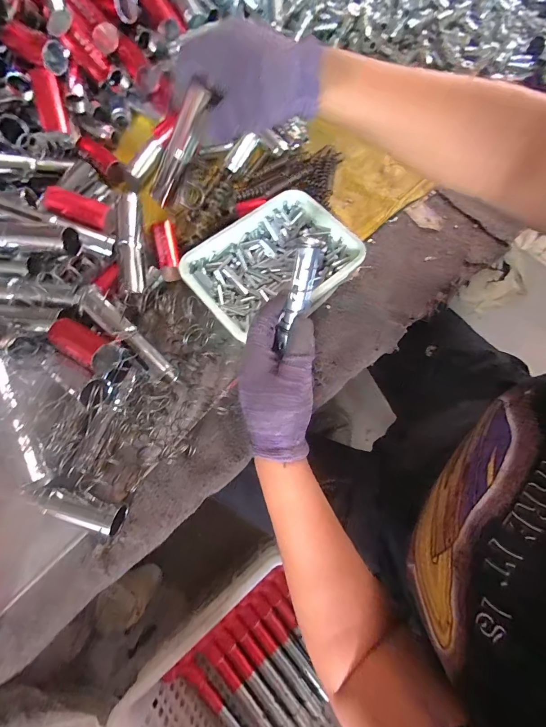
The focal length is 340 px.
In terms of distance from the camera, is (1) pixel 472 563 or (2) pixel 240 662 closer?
(1) pixel 472 563

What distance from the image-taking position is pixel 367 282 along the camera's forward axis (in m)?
0.406

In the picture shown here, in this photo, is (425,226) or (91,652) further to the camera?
(91,652)

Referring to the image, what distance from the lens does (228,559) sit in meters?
0.807

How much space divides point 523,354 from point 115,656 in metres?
1.267

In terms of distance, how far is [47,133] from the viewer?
0.397 meters

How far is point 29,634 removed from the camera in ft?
0.913

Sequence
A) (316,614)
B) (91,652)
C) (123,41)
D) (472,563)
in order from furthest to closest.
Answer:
(91,652), (123,41), (316,614), (472,563)

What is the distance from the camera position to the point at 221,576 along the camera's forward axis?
30.51 inches

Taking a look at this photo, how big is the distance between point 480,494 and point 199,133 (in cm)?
37.1

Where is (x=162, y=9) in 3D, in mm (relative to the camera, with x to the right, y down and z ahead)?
(-143, -456, 439)

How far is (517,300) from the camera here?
1.085 m

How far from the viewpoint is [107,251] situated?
0.366 metres

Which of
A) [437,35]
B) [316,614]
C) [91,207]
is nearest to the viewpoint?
[316,614]

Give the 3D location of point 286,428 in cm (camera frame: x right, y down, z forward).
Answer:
(1.1, 5.5, 28.7)

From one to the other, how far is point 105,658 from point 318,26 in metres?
1.172

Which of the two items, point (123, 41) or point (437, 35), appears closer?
point (123, 41)

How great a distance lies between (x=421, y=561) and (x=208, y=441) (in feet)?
0.671

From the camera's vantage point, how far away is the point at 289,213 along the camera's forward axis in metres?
0.405

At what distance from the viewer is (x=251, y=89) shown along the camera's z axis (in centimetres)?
28.3

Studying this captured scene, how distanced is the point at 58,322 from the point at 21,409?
0.084m

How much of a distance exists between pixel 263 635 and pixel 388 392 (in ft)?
1.961

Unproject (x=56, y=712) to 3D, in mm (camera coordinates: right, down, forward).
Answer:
(-270, 438, 427)
